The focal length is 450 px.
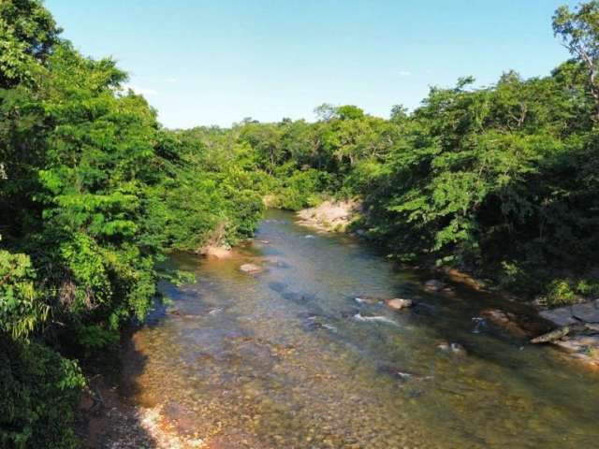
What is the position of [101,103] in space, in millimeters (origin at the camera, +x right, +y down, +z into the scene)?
(-7055, -4320, 16047)

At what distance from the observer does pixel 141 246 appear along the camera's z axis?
61.5 ft

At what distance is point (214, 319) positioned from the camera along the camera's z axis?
22656mm

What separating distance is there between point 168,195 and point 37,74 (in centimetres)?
1531

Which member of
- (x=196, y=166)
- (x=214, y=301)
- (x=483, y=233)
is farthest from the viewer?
(x=196, y=166)

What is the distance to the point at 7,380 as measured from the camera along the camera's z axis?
7.45 meters

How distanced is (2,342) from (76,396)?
9.44ft

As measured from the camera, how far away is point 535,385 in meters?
17.2

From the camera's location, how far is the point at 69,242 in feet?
40.8

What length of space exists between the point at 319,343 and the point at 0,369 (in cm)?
1448

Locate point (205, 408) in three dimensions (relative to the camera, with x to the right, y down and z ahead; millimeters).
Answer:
(-3075, 6012, 14719)

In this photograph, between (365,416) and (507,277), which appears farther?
(507,277)

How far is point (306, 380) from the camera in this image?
17.0 metres

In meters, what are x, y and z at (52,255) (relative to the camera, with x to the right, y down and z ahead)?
(-6.58, 0.84, 12.01)

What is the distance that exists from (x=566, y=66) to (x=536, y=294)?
20931 mm

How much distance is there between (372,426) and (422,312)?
11.7 m

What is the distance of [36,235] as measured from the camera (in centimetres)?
1244

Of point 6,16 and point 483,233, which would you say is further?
point 483,233

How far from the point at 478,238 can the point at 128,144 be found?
83.8 feet

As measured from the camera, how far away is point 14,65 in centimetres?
1211

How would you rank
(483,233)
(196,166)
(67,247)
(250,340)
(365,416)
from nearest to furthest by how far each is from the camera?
(67,247) < (365,416) < (250,340) < (483,233) < (196,166)

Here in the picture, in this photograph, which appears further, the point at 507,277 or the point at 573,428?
the point at 507,277

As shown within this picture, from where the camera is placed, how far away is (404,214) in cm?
3722
